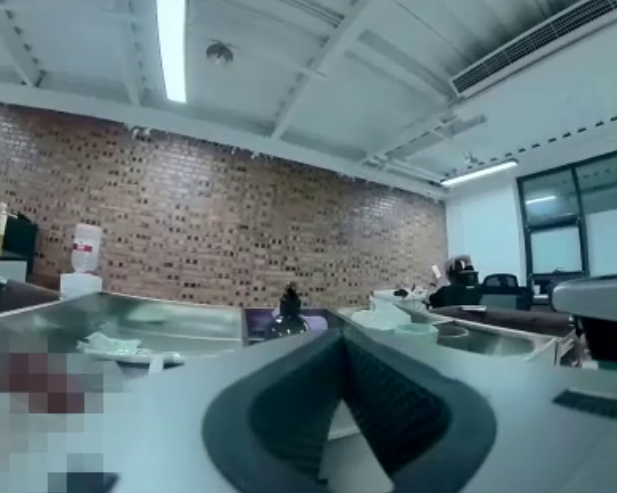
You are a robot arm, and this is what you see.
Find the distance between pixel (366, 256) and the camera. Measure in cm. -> 438 centimetres
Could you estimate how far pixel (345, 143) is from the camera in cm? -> 405 centimetres
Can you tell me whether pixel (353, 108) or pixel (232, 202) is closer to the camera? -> Pixel (353, 108)
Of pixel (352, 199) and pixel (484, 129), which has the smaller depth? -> Pixel (484, 129)
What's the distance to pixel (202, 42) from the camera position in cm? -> 196 centimetres
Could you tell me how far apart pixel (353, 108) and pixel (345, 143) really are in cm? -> 107 centimetres
